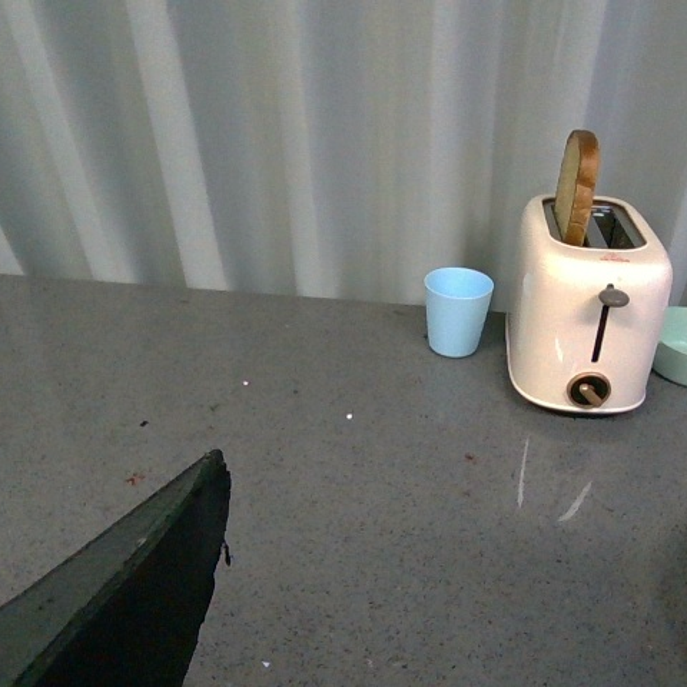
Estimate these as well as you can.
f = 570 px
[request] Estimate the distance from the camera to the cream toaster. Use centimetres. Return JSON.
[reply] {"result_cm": 49.8}
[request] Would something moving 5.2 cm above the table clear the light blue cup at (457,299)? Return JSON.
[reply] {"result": false}
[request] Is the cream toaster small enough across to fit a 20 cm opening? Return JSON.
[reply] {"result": true}
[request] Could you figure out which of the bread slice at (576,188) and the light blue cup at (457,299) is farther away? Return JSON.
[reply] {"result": "light blue cup"}
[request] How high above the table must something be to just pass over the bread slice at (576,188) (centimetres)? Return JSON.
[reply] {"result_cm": 23.8}
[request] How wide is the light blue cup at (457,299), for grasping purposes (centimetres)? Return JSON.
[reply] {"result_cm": 6.5}
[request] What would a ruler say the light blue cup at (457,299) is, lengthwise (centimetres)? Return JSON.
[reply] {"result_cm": 10.4}
